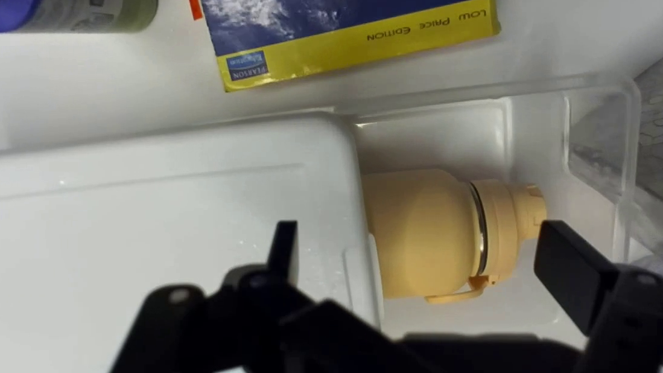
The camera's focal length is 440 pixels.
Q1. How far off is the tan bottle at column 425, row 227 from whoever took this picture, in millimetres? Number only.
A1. 299

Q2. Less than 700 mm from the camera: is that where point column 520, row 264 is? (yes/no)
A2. Yes.

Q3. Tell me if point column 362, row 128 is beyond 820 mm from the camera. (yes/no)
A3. No.

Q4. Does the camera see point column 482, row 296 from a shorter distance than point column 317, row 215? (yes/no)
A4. No.

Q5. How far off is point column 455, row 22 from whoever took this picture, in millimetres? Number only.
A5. 272

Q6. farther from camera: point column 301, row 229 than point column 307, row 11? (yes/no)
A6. No.

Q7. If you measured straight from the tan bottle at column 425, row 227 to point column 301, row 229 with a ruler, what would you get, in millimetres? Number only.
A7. 105

